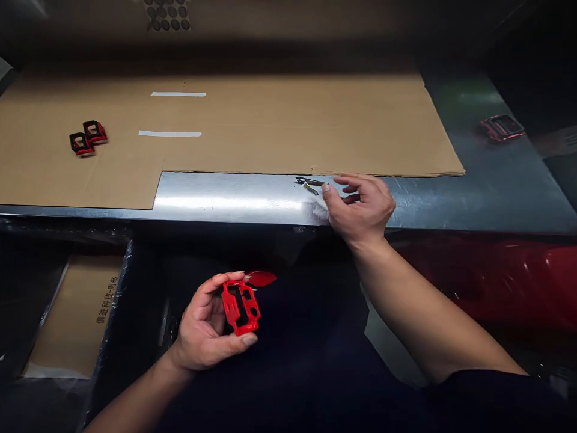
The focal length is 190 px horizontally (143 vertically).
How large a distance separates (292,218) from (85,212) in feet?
1.205

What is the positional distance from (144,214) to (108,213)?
0.217 feet

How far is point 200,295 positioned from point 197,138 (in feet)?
1.207

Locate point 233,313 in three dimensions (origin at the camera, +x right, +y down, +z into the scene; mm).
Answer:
(-56, 132, 192)

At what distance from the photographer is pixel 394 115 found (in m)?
0.464

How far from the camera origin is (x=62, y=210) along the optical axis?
236 millimetres

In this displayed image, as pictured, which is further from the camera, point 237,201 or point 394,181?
point 394,181

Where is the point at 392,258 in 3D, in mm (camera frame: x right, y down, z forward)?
(131, 72, 306)

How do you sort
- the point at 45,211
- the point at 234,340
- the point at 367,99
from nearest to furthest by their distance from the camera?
the point at 234,340 < the point at 45,211 < the point at 367,99

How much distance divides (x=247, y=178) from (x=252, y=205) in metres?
0.068

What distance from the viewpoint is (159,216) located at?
282mm

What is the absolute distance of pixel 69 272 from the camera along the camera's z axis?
46.8 cm

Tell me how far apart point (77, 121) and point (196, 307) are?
0.532 meters

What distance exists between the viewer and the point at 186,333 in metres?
0.188

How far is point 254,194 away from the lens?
33.4 cm

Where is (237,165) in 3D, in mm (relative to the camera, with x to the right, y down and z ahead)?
(-93, -128, 341)

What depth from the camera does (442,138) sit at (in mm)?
471

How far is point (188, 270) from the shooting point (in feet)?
1.541

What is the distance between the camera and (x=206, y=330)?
0.196 meters

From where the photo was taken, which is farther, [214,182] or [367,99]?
[367,99]

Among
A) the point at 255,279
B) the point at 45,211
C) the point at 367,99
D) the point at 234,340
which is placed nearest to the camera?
the point at 234,340

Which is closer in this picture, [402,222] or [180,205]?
[180,205]

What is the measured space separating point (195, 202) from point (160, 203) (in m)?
0.062
